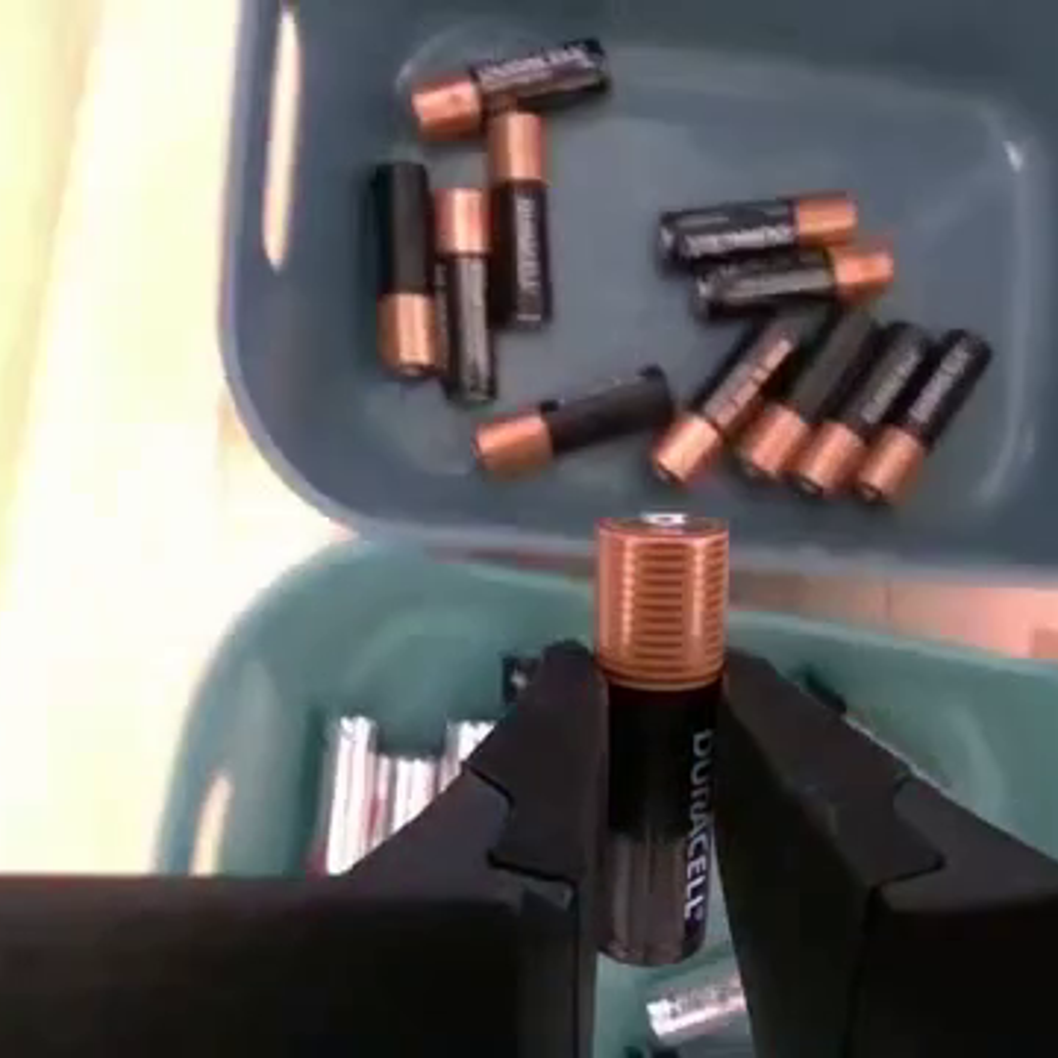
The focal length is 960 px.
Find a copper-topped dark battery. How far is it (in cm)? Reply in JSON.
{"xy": [659, 548], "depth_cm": 9.2}
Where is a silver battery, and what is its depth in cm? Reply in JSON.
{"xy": [345, 803], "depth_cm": 22.0}
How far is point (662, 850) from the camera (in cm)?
9.6
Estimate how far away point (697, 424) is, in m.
0.23
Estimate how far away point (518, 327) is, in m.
0.23
